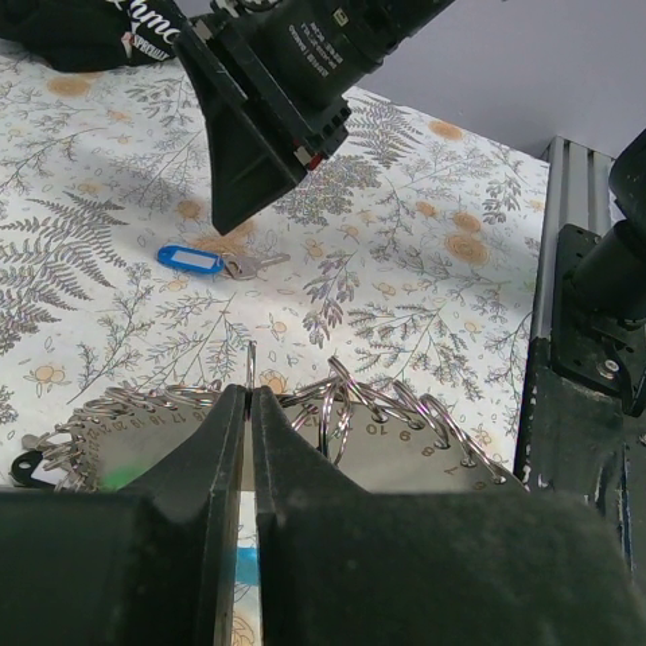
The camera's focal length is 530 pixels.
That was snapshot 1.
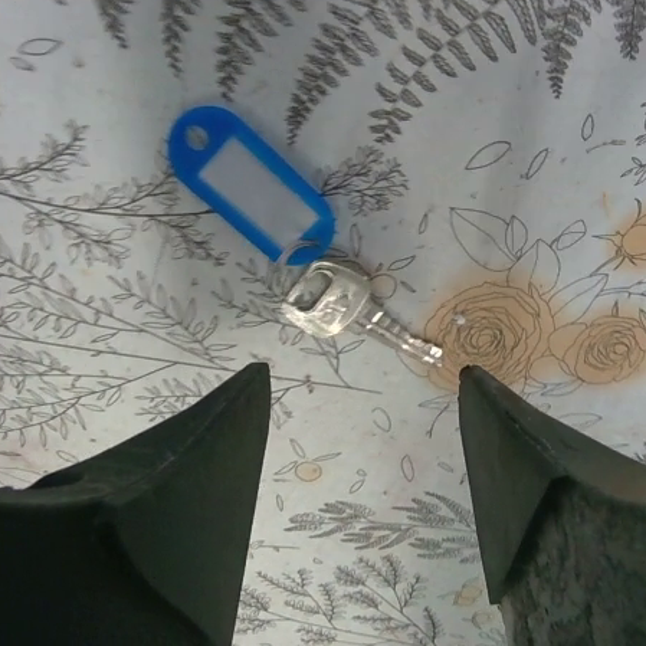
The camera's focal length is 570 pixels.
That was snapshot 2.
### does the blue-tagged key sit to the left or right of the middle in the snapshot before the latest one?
left

